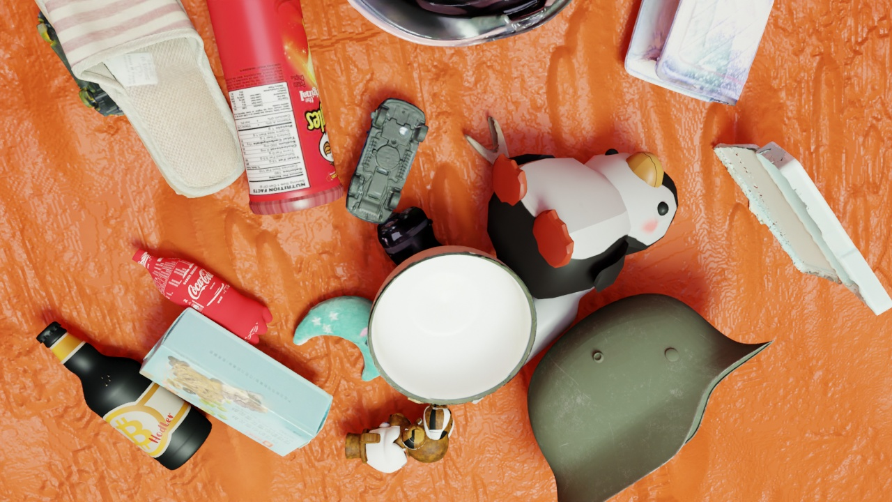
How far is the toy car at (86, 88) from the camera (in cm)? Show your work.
Edge pixels: (38, 13), (120, 115)
Actual size: about 11.5 cm
Apparent size = sqrt((120 - 38)^2 + (115 - 13)^2) = 131 px
Focal length: about 640 px
Distance = focal length * actual size / apparent size = 640 * 11.5 / 131 = 56.2 cm
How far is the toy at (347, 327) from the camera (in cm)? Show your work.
Edge pixels: (293, 338), (367, 338)
Actual size: about 7.7 cm
Apparent size = 367 - 293 = 74 px
Distance = focal length * actual size / apparent size = 640 * 7.7 / 74 = 66.6 cm
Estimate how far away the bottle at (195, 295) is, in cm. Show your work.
Edge pixels: (133, 256), (266, 326)
Actual size: about 14.7 cm
Apparent size = sqrt((266 - 133)^2 + (326 - 256)^2) = 150 px
Distance = focal length * actual size / apparent size = 640 * 14.7 / 150 = 62.7 cm
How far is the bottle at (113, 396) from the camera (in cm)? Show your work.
Edge pixels: (44, 329), (197, 450)
Actual size: about 19.1 cm
Apparent size = sqrt((197 - 44)^2 + (450 - 329)^2) = 195 px
Distance = focal length * actual size / apparent size = 640 * 19.1 / 195 = 62.7 cm
